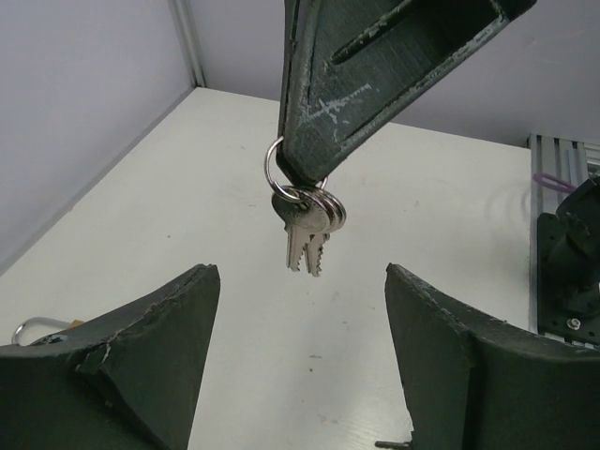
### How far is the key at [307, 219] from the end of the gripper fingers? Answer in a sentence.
The straight-line distance between the gripper tips and the key at [307, 219] is 4.2cm.

